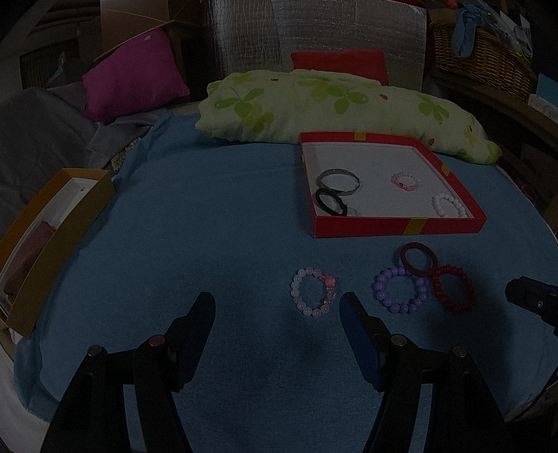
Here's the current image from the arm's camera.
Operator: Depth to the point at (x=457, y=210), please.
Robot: The camera is 0.275 m from the point at (x=457, y=210).
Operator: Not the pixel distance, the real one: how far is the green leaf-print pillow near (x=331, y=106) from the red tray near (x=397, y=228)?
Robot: Roughly 0.302 m in a straight line.
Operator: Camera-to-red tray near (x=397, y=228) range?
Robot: It's about 0.242 m away.
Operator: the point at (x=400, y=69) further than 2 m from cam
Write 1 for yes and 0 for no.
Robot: 0
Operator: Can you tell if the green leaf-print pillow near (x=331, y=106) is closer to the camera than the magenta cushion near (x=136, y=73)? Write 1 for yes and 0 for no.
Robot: 1
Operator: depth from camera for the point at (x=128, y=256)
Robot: I'd estimate 0.255 m.
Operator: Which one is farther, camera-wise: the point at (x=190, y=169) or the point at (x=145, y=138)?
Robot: I'd go with the point at (x=145, y=138).
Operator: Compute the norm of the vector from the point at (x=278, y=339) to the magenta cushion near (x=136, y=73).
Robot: That's roughly 0.849 m.
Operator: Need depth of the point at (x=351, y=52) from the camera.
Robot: I'd say 0.735 m.
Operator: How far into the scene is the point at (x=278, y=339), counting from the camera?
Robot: The point at (x=278, y=339) sits about 0.177 m away.
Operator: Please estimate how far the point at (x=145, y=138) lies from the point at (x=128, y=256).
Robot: Just about 0.405 m.
